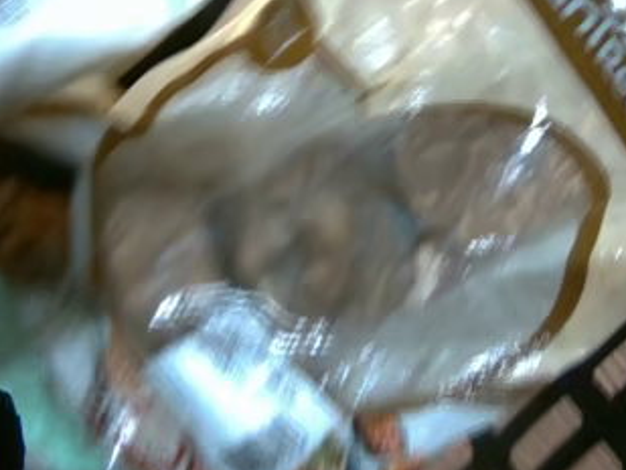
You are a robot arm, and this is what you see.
the depth at point (x=620, y=136)? Roughly is fine. 16 cm
What's the z-distance of point (x=177, y=296) from the camera? Roughly is fine. 18 cm
Between point (x=620, y=136) and point (x=106, y=167), what's the distance? Roughly is fine. 14 cm
How long would a straight line from point (x=130, y=185) to point (x=177, y=296) be? Roughly is fine. 3 cm
How far do you reckon point (x=134, y=278) is from point (x=554, y=94)? Roughly is fine. 12 cm
For point (x=554, y=94) and point (x=106, y=167), which is farther from the camera? point (x=106, y=167)
